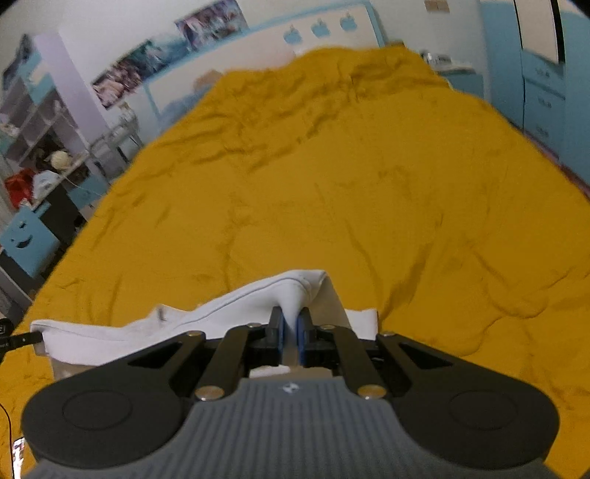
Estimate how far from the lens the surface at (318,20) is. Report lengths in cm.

121.0cm

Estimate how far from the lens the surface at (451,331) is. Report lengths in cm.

26.3cm

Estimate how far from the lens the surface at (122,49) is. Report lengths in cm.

129.8cm

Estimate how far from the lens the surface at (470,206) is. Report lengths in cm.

37.7cm

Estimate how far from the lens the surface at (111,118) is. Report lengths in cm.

168.6cm

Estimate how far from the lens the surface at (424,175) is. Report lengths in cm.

46.8cm

